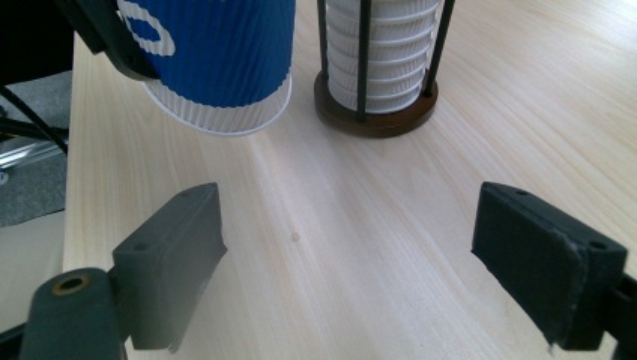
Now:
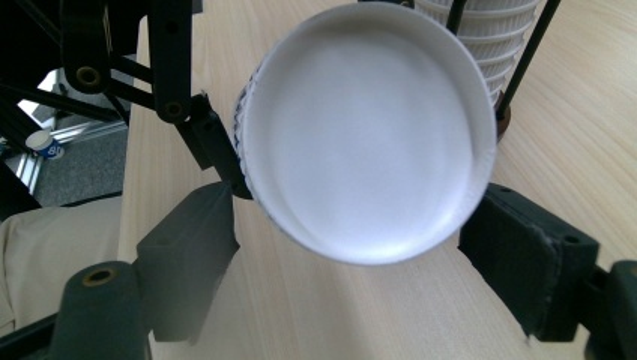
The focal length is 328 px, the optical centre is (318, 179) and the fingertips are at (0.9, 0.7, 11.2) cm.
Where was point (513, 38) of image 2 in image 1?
[423, 17]
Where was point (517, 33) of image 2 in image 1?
[428, 12]
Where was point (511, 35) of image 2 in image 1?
[421, 14]
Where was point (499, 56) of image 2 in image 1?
[414, 35]
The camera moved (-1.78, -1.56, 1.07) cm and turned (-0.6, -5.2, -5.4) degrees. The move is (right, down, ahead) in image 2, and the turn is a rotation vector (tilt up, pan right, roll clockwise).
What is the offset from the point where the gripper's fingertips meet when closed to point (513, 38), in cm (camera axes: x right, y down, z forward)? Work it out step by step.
Match in image 1: (423, 17)
Lens distortion: small
Without the rotation = (423, 17) rotated by (0.6, 5.2, 5.4) degrees = (473, 19)
Disparity in x = 473 - 513 = -40 px
Pixels from centre = 473 - 318 = 155 px
Depth = (focal length · move right - pixels from centre · move ahead) / disparity = (328 · (-1.78) - 155 · 1.07) / (-40) = (-583.84 - 165.85) / (-40) = -749.69 / (-40) = 18.7 cm
Right of the camera ≈ 11.2 cm
Down from the camera ≈ -8.2 cm
From the fingertips = (right, down, depth) - fingertips = (11.2, -8.2, 18.7) - (0.9, 0.7, 11.2) = (10.3, -8.9, 7.5) cm
Between the fingers? no
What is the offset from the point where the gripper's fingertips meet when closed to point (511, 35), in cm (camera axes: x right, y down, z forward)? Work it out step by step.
Match in image 1: (421, 14)
Lens distortion: small
Without the rotation = (421, 14) rotated by (0.6, 5.2, 5.4) degrees = (472, 16)
Disparity in x = 472 - 511 = -39 px
Pixels from centre = 472 - 318 = 154 px
Depth = (focal length · move right - pixels from centre · move ahead) / disparity = (328 · (-1.78) - 154 · 1.07) / (-39) = (-583.84 - 164.78) / (-39) = -748.62 / (-39) = 19.2 cm
Right of the camera ≈ 11.5 cm
Down from the camera ≈ -8.6 cm
From the fingertips = (right, down, depth) - fingertips = (11.5, -8.6, 19.2) - (0.9, 0.7, 11.2) = (10.6, -9.3, 8.0) cm
Between the fingers? no
